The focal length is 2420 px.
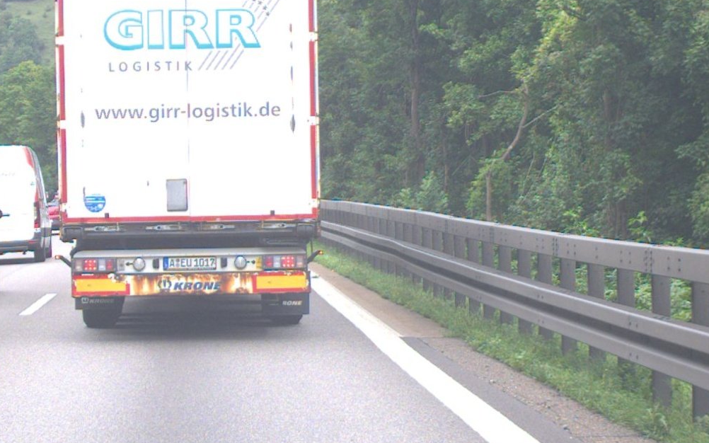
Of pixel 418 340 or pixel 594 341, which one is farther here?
pixel 418 340

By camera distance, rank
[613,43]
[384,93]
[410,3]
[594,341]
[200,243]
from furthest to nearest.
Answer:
[384,93] > [410,3] > [613,43] > [200,243] > [594,341]

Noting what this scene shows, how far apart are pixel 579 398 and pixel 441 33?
169ft

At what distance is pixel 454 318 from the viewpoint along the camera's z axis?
2710cm

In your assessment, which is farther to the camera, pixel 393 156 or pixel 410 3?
pixel 393 156

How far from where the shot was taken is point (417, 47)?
2999 inches

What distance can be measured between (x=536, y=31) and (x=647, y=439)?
4500 centimetres

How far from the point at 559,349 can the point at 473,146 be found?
152ft

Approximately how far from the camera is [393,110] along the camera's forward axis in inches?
3022

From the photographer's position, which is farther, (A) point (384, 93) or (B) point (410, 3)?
(A) point (384, 93)

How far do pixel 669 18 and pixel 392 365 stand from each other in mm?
24778

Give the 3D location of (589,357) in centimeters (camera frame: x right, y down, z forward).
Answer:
(194, 111, 2016)

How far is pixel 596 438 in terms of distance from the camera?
596 inches

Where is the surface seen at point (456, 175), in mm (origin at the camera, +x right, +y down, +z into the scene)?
(2505, -1121, 59903)

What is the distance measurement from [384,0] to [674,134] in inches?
1117

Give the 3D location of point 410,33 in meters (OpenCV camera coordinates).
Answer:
(1.62, -5.43, 70.75)

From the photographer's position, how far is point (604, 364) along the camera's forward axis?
18836mm

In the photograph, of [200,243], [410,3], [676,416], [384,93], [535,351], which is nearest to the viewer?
[676,416]

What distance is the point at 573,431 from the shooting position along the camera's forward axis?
50.2ft

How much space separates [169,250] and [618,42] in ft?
75.3

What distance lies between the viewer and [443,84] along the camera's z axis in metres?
69.6

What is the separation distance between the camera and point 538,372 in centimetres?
2029

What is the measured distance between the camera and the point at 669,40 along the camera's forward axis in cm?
4346
